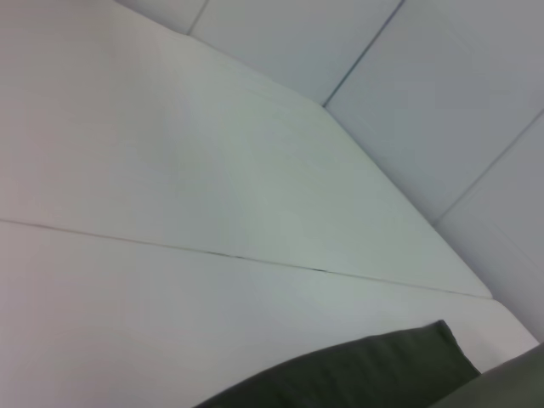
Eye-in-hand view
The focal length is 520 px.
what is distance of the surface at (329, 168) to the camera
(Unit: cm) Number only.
86.5
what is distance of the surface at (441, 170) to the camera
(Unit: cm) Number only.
102.4
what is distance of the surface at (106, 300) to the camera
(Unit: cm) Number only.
32.5
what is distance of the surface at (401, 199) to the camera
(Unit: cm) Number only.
100.7
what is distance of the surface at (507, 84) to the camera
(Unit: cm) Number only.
95.9
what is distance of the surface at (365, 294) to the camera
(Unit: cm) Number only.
56.7
